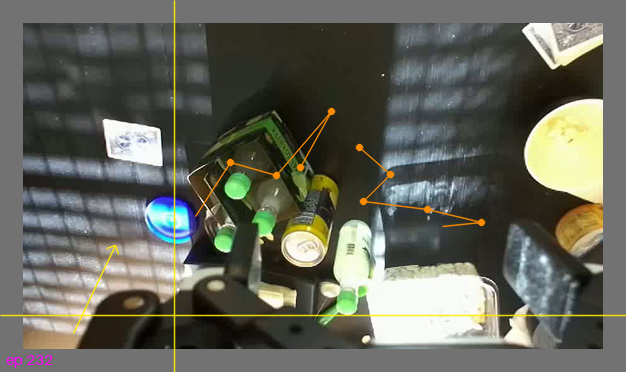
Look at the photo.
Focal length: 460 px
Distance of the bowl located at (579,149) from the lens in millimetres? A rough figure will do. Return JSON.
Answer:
{"answer_mm": 578}
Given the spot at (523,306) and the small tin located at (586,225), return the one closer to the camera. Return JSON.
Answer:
{"answer": "small tin located at (586,225)"}
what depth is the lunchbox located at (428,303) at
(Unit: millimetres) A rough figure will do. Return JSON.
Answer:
{"answer_mm": 718}
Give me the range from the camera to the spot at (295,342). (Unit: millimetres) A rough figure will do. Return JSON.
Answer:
{"answer_mm": 87}
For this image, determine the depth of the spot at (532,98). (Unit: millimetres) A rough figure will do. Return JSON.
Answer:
{"answer_mm": 574}
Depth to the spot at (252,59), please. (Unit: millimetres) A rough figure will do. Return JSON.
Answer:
{"answer_mm": 597}
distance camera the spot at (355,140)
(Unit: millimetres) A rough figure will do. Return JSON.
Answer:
{"answer_mm": 643}
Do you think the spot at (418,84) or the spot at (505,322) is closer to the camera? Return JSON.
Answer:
{"answer": "spot at (418,84)"}
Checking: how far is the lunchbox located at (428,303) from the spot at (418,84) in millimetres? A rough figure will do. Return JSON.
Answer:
{"answer_mm": 340}
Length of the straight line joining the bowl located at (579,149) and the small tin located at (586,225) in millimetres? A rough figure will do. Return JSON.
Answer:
{"answer_mm": 101}
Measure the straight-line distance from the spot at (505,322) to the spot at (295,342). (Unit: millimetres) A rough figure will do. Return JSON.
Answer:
{"answer_mm": 774}
